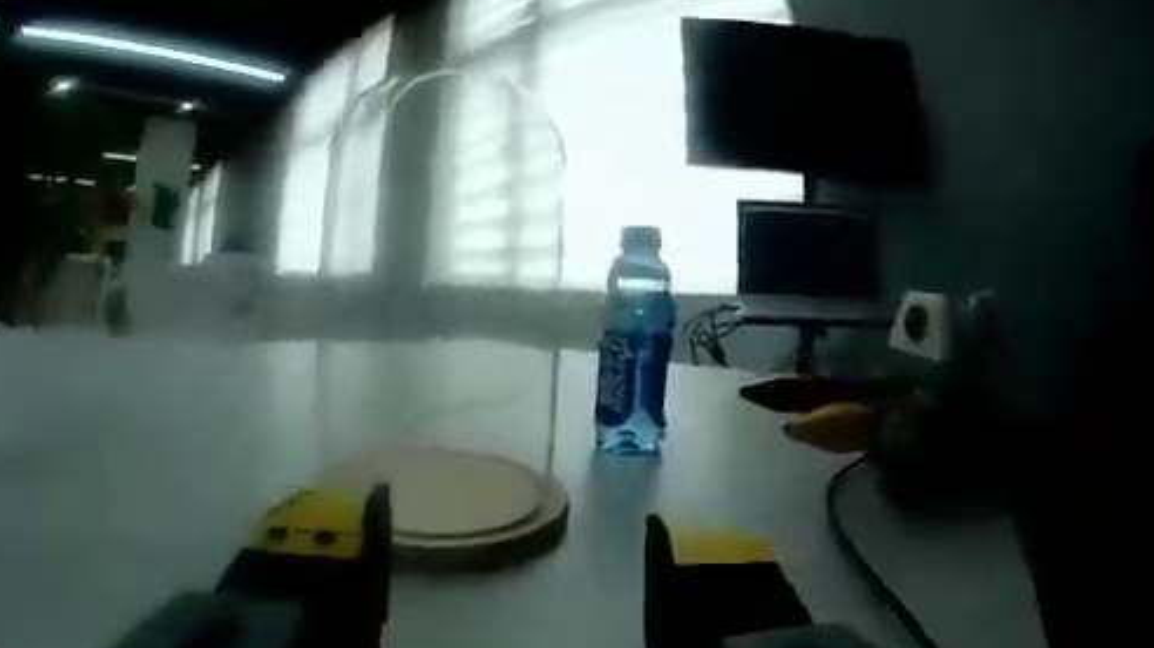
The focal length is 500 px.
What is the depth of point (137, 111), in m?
3.63
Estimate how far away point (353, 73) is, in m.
3.21
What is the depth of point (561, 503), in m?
0.29
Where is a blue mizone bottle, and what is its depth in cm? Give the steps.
Position in the image: (639, 287)
Endpoints: (603, 337), (673, 343)
Span in the image = √((673 − 603)² + (343 − 337)²) = 70 px
Real span ≈ 6.7 cm
Distance = focal length × real span ÷ span in the image = 500 × 6.7 ÷ 70 = 47.9 cm
